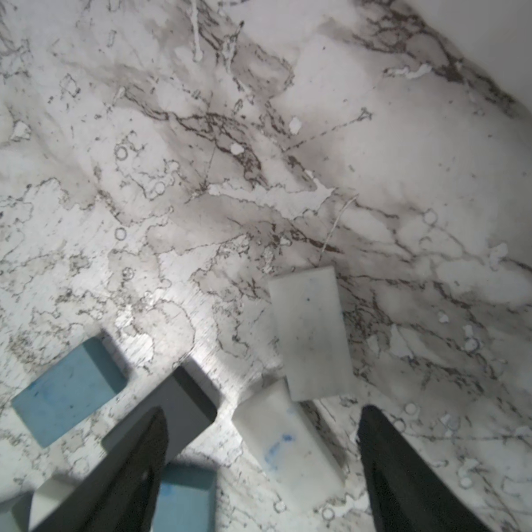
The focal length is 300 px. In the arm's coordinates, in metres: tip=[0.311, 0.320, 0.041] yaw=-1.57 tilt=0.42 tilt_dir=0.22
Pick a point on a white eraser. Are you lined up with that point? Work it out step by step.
White eraser: pixel (283, 442)
Going straight down, the gripper lands at: (272, 390)
Gap right in the image: about 0.005 m
Gap up in the image: about -0.020 m
Image right, in the arm's axes = (cos(yaw), sin(yaw)) = (cos(-1.57), sin(-1.57)) = (0.001, -1.000)
Image up, in the arm's axes = (-sin(yaw), cos(yaw)) = (1.000, 0.001)
Move = gap right * image right + gap up * image up = 0.005 * (0.001, -1.000) + (-0.020) * (1.000, 0.001) = (-0.020, -0.005) m
New position = tip + move = (0.311, 0.320) + (-0.020, -0.005) = (0.291, 0.315) m
Distance to move = sqrt((-0.020)^2 + (-0.005)^2) = 0.021 m
Lined up (within 0.02 m)? 0.021 >= 0.02, so no
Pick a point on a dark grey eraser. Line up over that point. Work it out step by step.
Dark grey eraser: pixel (173, 405)
Going straight down, the gripper lands at: (272, 390)
Gap right in the image: about -0.041 m
Gap up in the image: about -0.008 m
Image right, in the arm's axes = (cos(yaw), sin(yaw)) = (cos(-1.57), sin(-1.57)) = (0.001, -1.000)
Image up, in the arm's axes = (-sin(yaw), cos(yaw)) = (1.000, 0.001)
Move = gap right * image right + gap up * image up = -0.041 * (0.001, -1.000) + (-0.008) * (1.000, 0.001) = (-0.008, 0.041) m
New position = tip + move = (0.311, 0.320) + (-0.008, 0.041) = (0.303, 0.361) m
Distance to move = sqrt((-0.008)^2 + 0.041^2) = 0.042 m
Lined up before moving (within 0.02 m)? 0.042 >= 0.02, so no
